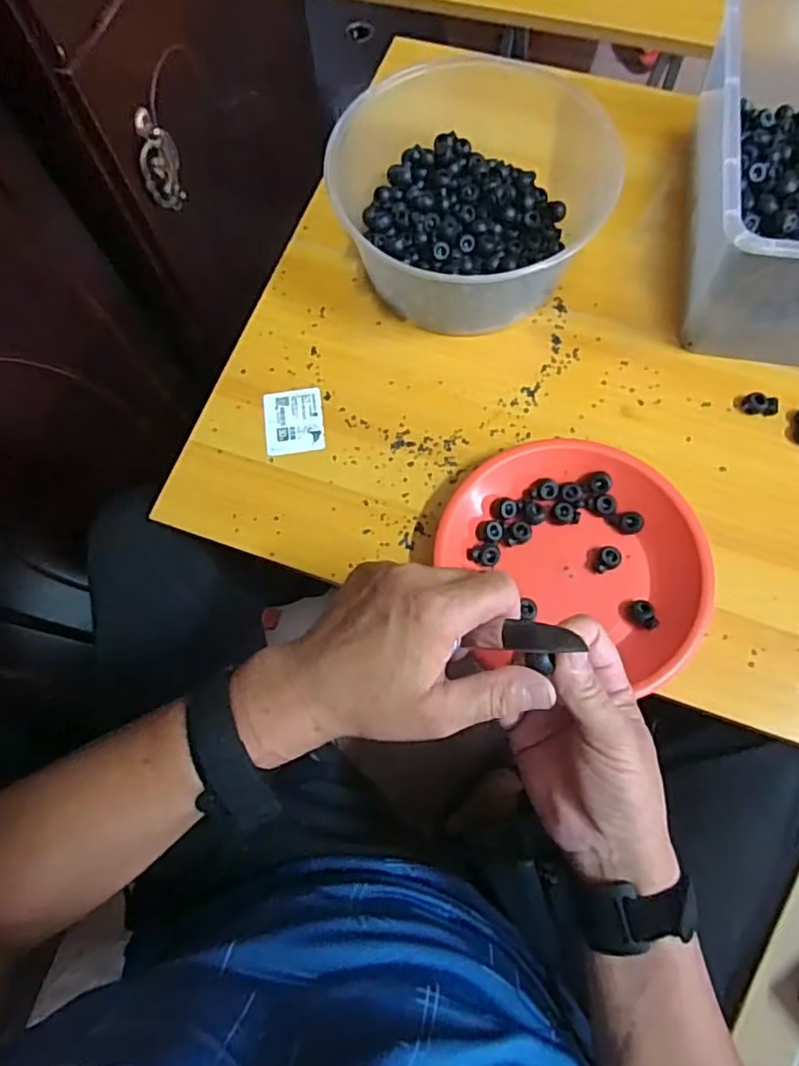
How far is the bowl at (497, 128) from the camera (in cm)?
53.6
